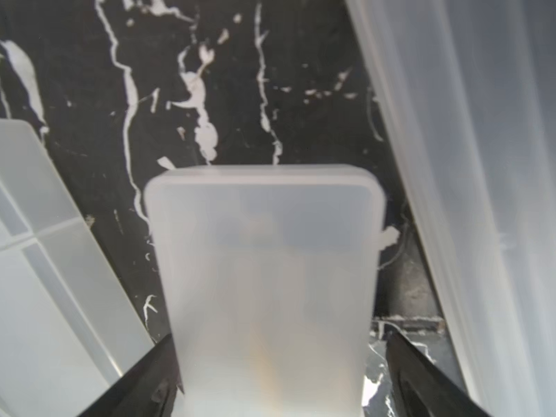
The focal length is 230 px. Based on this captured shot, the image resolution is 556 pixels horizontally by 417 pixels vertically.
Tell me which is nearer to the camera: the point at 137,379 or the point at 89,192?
the point at 137,379

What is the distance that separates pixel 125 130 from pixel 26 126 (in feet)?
0.140

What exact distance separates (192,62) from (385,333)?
123 mm

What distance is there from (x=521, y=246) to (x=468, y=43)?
0.066 m

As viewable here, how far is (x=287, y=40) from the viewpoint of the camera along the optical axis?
2.99 inches

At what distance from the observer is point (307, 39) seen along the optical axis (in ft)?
0.246

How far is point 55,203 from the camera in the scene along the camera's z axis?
96 millimetres

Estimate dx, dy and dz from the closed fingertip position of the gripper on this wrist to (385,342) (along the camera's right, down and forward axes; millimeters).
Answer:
(43, 2, 4)

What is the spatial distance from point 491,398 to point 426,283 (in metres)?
0.061

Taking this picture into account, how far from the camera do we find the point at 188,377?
0.088m

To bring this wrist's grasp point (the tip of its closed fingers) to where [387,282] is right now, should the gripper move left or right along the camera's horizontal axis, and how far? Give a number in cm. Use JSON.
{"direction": "right", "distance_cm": 4.1}

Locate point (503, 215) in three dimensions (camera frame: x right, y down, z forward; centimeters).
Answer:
(7.8, 0.2, 7.8)

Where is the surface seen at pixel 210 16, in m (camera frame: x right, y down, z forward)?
(-0.022, -0.059, 0.078)

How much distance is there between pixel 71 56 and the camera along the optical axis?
0.291ft

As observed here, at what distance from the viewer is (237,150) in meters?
0.088

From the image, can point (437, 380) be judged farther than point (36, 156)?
No

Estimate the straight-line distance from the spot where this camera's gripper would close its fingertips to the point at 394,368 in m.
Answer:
0.042

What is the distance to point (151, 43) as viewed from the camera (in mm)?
83

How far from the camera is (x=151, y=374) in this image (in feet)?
0.248

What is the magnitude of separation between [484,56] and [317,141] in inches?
2.10

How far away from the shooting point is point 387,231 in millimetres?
87

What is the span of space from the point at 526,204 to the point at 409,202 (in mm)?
37

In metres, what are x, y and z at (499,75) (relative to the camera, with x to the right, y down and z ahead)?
(0.067, -0.037, 0.068)
